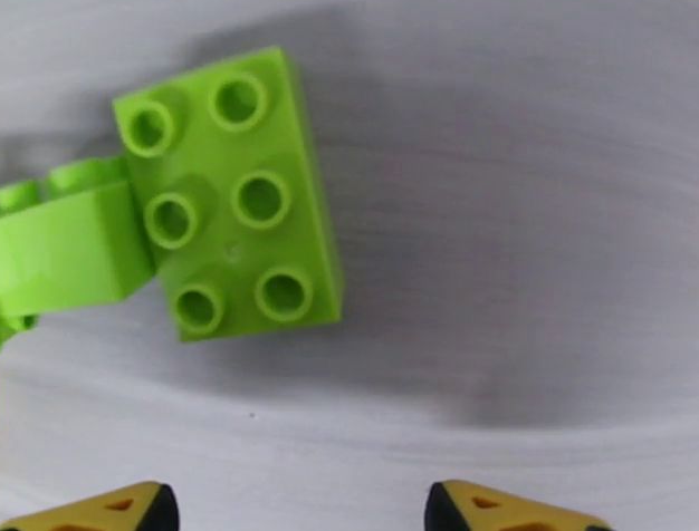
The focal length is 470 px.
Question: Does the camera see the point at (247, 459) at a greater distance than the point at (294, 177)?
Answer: yes

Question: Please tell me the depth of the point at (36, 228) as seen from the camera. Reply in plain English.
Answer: About 65 millimeters.

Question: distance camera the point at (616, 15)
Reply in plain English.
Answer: Approximately 76 millimeters.

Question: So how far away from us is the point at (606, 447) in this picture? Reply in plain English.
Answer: About 107 millimeters from the camera.

